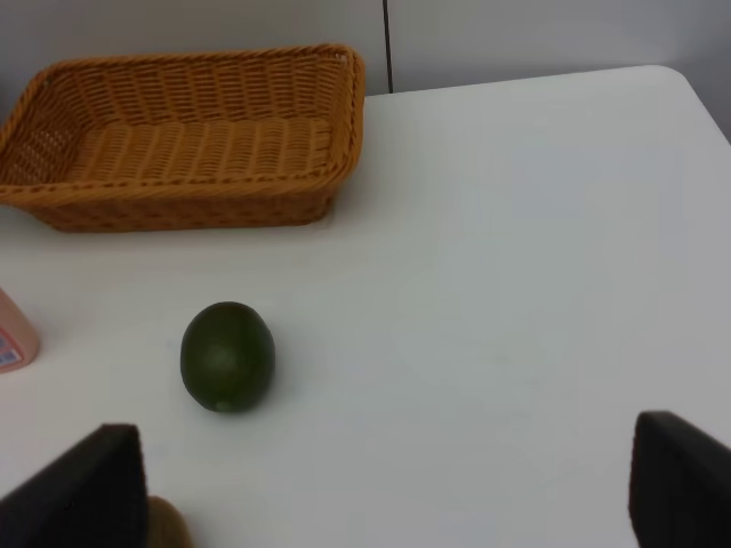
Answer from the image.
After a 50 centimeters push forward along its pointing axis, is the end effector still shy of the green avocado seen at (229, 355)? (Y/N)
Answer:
N
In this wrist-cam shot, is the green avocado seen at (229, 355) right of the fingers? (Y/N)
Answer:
N
